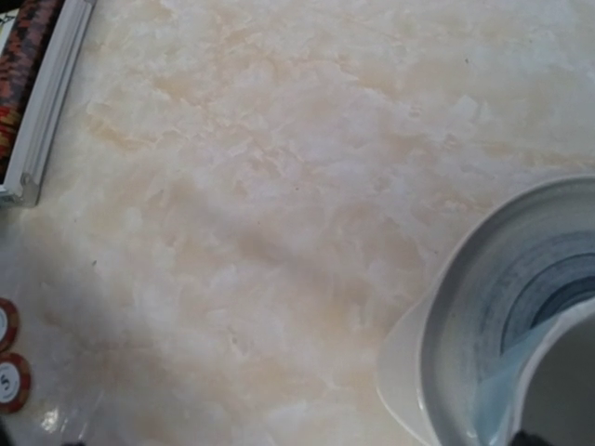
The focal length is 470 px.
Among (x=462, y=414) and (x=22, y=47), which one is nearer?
(x=462, y=414)

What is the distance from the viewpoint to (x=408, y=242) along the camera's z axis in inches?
9.98

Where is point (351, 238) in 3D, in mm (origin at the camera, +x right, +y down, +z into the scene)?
(33, 8, 261)

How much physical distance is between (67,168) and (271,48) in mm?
169

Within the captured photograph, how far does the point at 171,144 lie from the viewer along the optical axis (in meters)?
0.308

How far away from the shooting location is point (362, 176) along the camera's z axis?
272mm

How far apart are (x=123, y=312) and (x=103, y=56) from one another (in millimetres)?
209

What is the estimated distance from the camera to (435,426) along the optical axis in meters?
0.197

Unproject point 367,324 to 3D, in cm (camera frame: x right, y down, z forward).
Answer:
(3.9, 5.3, 24.3)

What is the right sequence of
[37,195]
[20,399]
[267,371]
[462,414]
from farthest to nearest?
[37,195], [20,399], [267,371], [462,414]

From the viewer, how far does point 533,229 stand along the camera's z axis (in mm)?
228

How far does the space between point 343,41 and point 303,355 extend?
0.671ft

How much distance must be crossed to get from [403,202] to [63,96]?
10.73 inches

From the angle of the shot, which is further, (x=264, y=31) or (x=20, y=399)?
(x=264, y=31)

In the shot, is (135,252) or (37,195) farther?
(37,195)

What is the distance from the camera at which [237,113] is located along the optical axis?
305 mm

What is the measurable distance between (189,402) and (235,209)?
11.4 centimetres

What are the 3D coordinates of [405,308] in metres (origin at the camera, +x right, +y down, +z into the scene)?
(0.059, 0.044, 0.242)

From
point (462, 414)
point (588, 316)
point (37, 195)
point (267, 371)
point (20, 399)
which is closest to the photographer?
point (588, 316)

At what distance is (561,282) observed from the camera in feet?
0.721

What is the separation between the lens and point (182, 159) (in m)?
0.302

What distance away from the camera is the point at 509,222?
22.8 centimetres

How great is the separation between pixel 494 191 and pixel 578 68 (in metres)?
0.107
